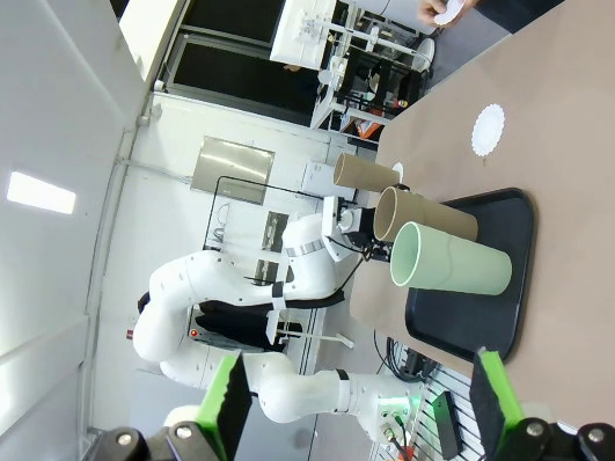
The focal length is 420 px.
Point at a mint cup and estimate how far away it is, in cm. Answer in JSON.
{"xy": [431, 260], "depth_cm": 51.0}
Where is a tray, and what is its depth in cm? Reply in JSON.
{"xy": [459, 323], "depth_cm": 66.4}
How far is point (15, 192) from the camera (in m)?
2.008
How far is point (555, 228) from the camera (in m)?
0.494
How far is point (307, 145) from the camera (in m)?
4.577
